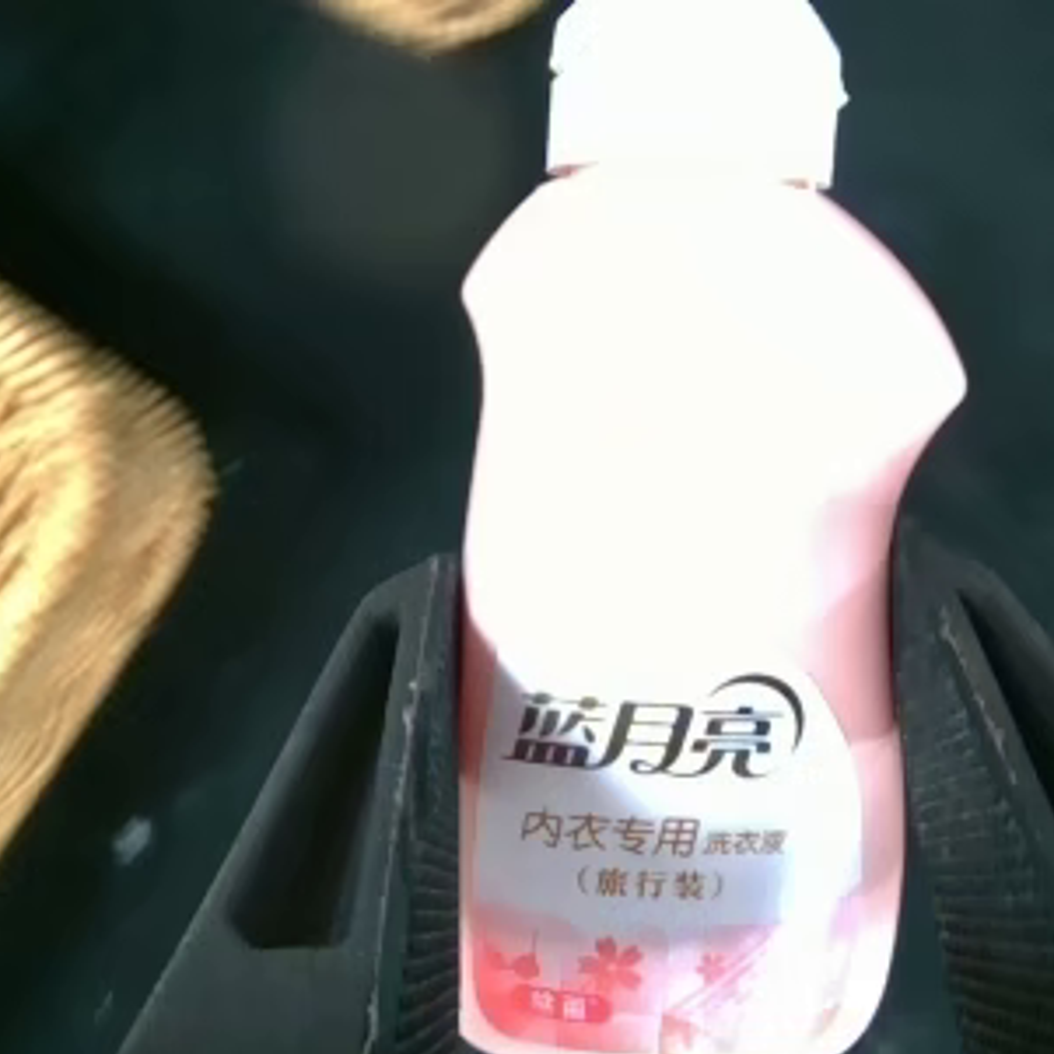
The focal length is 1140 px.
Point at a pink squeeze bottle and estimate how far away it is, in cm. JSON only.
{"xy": [719, 355], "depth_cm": 10.2}
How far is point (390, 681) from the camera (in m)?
0.10
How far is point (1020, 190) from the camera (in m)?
0.26
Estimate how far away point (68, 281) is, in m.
0.24
